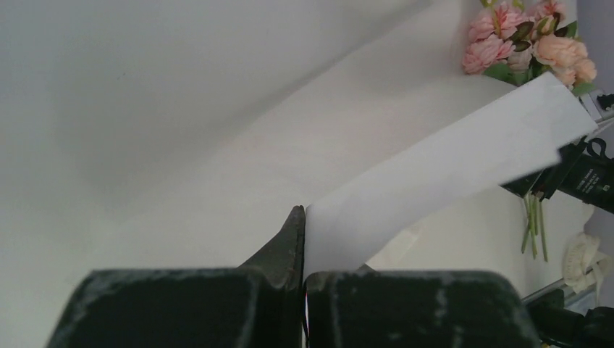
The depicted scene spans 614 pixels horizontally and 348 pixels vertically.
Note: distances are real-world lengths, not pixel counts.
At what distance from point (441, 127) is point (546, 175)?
151mm

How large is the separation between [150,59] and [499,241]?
0.607 meters

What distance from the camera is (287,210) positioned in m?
0.341

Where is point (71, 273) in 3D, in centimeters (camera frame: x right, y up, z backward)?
(-18.8, -7.8, -24.3)

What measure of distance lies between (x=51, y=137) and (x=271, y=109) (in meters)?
0.189

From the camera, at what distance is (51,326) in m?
0.237

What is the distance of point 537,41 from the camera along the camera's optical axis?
51.5 cm

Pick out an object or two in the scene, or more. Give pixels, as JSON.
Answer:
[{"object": "paper", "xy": [449, 163]}]

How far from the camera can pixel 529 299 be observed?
24.24 inches

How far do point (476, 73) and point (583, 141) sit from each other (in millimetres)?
179

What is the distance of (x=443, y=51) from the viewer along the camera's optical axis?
1.568 feet

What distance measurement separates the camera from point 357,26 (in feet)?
1.286

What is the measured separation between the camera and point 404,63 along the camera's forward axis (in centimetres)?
43.4

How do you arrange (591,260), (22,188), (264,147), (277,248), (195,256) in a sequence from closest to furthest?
(277,248) < (22,188) < (195,256) < (264,147) < (591,260)

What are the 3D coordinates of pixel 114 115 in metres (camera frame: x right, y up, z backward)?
(-0.163, 0.050, -0.259)

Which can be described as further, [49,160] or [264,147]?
[264,147]

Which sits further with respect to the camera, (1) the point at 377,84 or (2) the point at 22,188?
(1) the point at 377,84

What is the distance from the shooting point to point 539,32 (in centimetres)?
51.9
